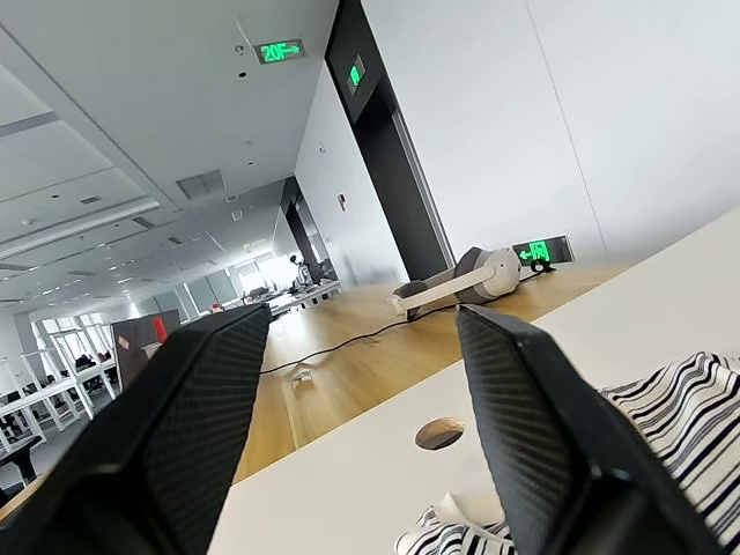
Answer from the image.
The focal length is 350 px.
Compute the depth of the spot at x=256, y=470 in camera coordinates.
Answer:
42.6 cm
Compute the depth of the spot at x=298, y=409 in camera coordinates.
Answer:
56.1 cm
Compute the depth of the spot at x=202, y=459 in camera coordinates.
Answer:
6.7 cm
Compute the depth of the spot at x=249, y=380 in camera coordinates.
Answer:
8.6 cm
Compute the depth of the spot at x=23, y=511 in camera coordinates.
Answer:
4.3 cm
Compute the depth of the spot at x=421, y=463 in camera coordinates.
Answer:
31.3 cm
